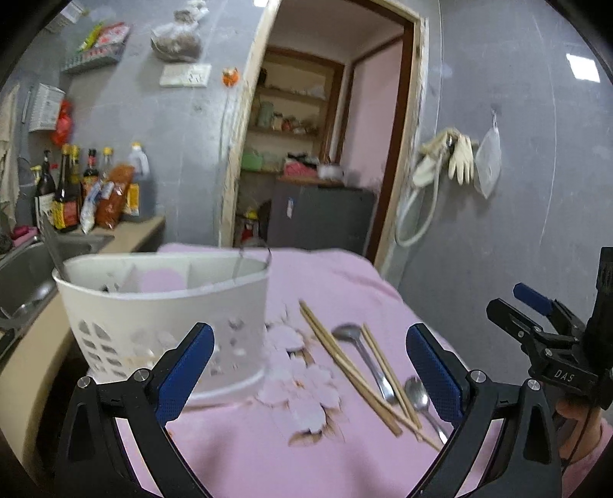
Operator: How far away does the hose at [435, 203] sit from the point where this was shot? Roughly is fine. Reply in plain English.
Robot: I'd estimate 85 centimeters.
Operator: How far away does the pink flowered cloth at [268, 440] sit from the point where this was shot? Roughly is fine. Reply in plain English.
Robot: I'd estimate 15 centimeters.
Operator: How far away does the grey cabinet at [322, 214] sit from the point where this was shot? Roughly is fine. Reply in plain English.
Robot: I'd estimate 128 centimeters.
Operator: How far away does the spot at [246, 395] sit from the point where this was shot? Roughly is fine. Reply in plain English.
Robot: I'd estimate 19 centimeters.
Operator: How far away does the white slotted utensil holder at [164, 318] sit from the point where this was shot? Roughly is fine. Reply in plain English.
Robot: I'd estimate 13 centimeters.
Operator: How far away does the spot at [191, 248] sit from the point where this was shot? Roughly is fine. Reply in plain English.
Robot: I'd estimate 47 centimeters.
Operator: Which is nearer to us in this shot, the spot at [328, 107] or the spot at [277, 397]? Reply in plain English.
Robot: Looks like the spot at [277, 397].
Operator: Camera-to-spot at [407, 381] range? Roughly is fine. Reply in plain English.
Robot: 23 centimeters.
